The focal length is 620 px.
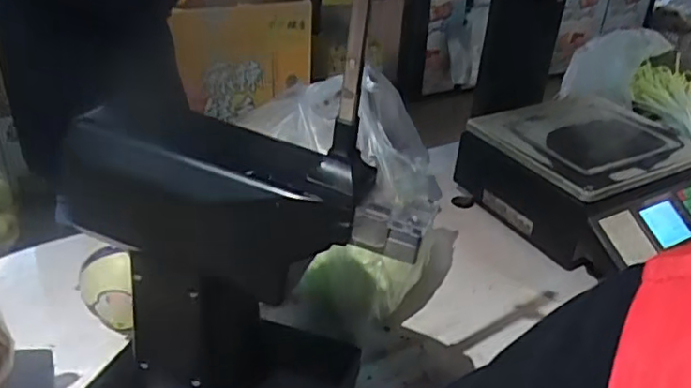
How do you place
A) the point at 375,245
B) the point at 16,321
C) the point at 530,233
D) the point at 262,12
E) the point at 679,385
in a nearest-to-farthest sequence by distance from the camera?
the point at 679,385 → the point at 375,245 → the point at 16,321 → the point at 530,233 → the point at 262,12

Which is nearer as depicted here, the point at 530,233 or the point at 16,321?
the point at 16,321

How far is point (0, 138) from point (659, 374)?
90.42 inches

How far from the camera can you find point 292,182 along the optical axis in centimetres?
49.9

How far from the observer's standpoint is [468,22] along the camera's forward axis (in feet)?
8.35

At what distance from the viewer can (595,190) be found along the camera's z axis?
2.919 feet

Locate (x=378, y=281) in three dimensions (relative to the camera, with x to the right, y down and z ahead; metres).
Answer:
(0.044, 0.116, 0.815)

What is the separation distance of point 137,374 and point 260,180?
0.29m

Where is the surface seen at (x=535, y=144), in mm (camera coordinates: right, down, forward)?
(314, -81, 1004)

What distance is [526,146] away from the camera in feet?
3.24

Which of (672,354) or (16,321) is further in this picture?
(16,321)

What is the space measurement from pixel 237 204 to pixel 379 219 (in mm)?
116

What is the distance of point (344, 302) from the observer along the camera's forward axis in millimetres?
814

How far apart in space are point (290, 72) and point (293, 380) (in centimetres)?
209.2

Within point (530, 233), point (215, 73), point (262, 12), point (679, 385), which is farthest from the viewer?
point (215, 73)

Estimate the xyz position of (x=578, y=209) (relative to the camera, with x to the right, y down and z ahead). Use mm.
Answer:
(349, 23, 908)

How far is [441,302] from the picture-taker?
898 mm

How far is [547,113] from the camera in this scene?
1099 millimetres

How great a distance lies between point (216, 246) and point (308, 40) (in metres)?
2.14

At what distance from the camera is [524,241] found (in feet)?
3.34

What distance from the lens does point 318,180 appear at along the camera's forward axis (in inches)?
19.21

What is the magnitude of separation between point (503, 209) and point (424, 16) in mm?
1680

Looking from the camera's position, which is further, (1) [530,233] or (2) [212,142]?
(1) [530,233]
